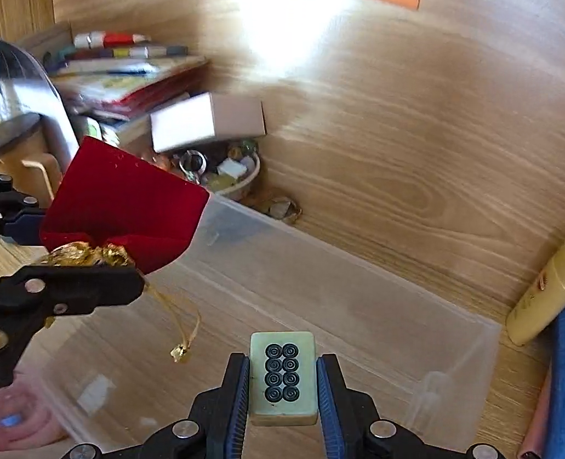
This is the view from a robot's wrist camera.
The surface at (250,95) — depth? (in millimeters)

299 millimeters

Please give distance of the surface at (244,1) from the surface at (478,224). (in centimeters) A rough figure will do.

27 centimeters

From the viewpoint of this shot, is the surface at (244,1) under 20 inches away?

Yes

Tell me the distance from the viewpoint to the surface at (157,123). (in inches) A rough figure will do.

11 inches

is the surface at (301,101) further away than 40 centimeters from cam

No

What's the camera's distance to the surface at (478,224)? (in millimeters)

250 millimeters

